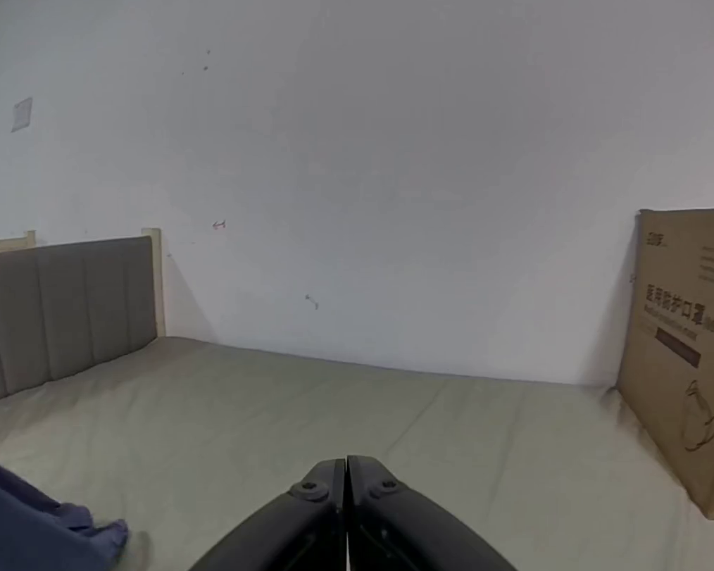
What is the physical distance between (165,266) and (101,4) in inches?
50.05

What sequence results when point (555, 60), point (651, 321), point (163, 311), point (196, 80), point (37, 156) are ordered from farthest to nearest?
point (37, 156) > point (163, 311) > point (196, 80) > point (555, 60) > point (651, 321)

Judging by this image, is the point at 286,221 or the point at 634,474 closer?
the point at 634,474

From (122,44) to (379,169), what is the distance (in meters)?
1.21

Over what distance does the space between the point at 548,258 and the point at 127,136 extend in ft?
4.87

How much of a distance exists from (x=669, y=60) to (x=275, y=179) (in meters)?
1.23

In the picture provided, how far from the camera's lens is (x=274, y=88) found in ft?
3.66

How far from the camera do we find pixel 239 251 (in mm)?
1220

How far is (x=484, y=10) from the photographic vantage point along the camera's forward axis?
3.026 ft

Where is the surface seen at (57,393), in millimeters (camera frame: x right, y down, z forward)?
(-736, 265, 781)

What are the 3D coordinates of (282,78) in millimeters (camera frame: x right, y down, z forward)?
(-227, -631, 1104)

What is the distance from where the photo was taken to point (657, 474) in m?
0.55

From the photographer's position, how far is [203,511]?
0.49 meters

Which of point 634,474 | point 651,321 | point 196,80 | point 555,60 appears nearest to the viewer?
point 634,474

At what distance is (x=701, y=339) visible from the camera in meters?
0.56

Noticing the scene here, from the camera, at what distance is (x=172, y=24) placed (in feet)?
3.84

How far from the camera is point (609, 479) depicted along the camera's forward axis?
0.56 metres

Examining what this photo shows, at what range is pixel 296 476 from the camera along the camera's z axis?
1.977ft

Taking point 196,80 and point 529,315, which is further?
point 196,80

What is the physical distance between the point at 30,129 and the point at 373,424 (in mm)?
2067

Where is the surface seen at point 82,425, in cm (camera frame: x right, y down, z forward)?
(-56.6, 28.9, 66.8)

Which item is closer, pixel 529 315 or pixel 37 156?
pixel 529 315

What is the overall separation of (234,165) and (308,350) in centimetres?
62.4
